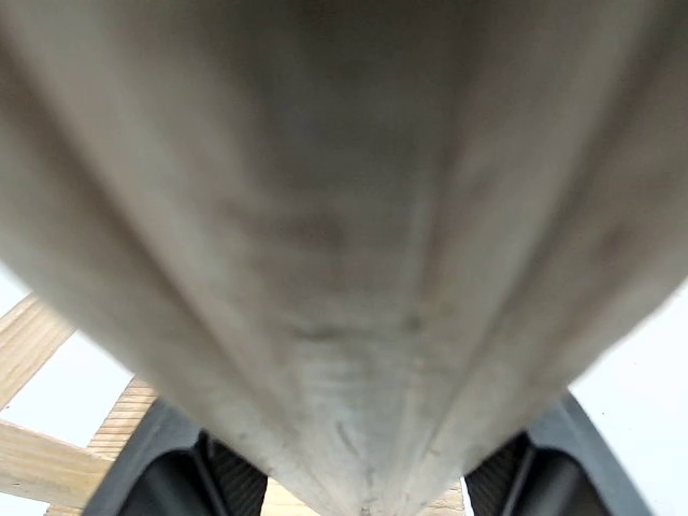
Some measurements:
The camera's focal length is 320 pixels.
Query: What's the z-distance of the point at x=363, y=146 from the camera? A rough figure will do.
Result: About 4 centimetres.
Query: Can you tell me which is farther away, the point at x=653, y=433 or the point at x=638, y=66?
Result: The point at x=653, y=433.
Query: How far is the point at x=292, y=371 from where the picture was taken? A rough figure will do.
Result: About 5 centimetres.
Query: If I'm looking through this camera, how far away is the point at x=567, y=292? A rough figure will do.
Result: About 5 centimetres.
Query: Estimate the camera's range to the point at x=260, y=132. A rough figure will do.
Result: About 4 centimetres.
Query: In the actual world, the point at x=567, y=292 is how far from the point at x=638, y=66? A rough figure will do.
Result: About 3 centimetres.
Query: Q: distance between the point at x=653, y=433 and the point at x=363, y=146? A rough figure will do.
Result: About 29 centimetres.
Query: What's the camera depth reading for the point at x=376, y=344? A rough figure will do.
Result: About 5 centimetres.
